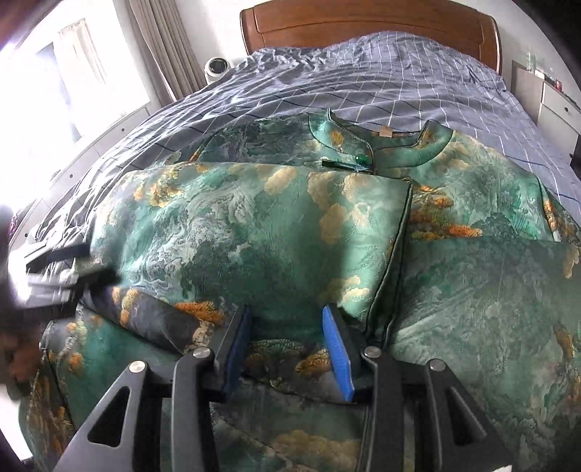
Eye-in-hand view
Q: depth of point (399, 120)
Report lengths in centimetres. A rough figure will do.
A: 26 centimetres.
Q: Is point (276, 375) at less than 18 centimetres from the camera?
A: Yep.
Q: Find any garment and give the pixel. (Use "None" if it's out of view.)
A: (254, 236)
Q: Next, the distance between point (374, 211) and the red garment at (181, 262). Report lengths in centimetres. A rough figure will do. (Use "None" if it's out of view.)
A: None
